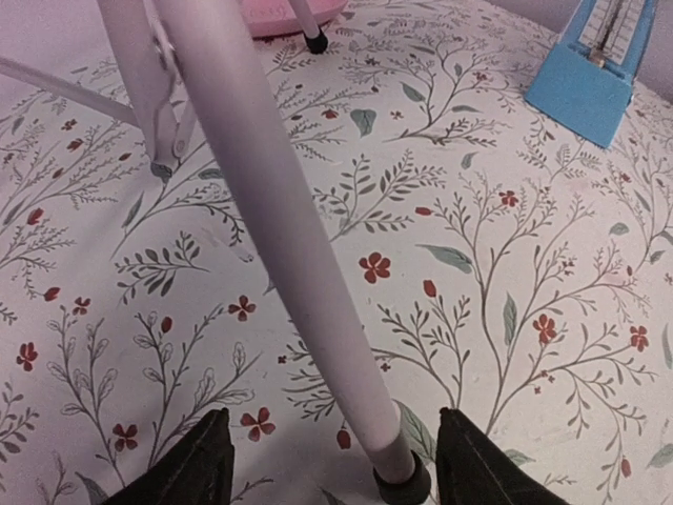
**Question:** What distance separates the point at [314, 29] from the camera, in centimeters? No need to be exact. Say it as you would aloud.
**Answer:** twenty-eight centimetres

**Question:** How far does the point at [219, 425] sit from the point at [148, 235], in centimeters? No need to be exact. Say it as you would aloud.
**Answer:** thirteen centimetres

**Question:** How far does the point at [487, 330] lie from the point of view of this shot, in centimeters? No need to be exact. Say it as you would aloud.
**Answer:** sixteen centimetres

**Question:** Taking the point at [148, 235] as the closer one, how much farther is the point at [383, 154], in centimeters? No need to be exact. Say it as you would aloud.
**Answer:** four centimetres

**Question:** How far away does the point at [107, 84] sit from the point where this was shot, in centimeters? No need to be exact. Say it as you would aloud.
**Answer:** twenty-eight centimetres

**Question:** Need depth of the point at [420, 210] from the camera. [centimeters] No need to be exact. Say it as you would aloud.
**Answer:** twenty centimetres

**Question:** Tell me the distance between the camera and the point at [219, 425]. [centimeters] No need to be exact. Say it as you would aloud.
**Answer:** nine centimetres

